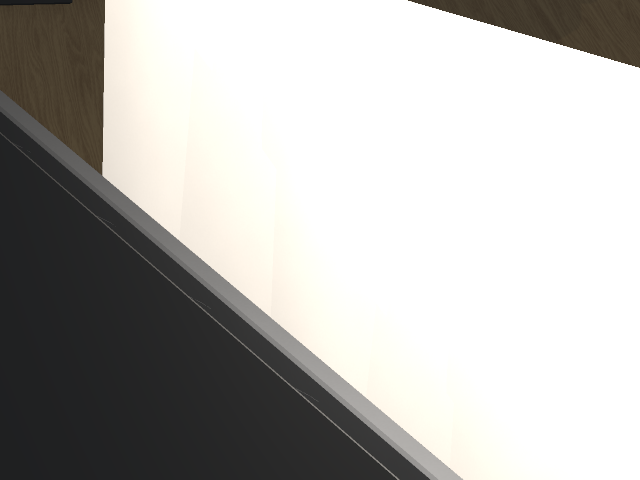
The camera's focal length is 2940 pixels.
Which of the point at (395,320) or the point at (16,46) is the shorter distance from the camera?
The point at (395,320) is the nearer one.
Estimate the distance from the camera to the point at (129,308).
37.6 inches, roughly.
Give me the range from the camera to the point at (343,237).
45.9 inches or so.
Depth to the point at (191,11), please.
The depth is 46.5 inches.
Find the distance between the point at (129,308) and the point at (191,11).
Estimated: 10.0 inches.
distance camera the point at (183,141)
About 47.5 inches.
